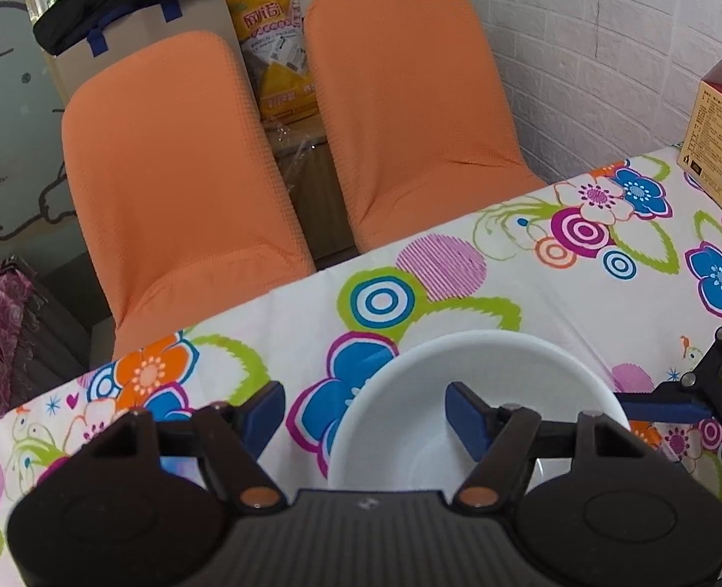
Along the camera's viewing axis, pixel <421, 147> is 64 cm out.
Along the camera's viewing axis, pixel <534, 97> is 70 cm out.
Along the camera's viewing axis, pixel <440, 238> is 25 cm out.
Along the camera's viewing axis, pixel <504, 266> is 23 cm out.
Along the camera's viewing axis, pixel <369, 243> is 62 cm out.
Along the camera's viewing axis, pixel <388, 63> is 55 cm out.
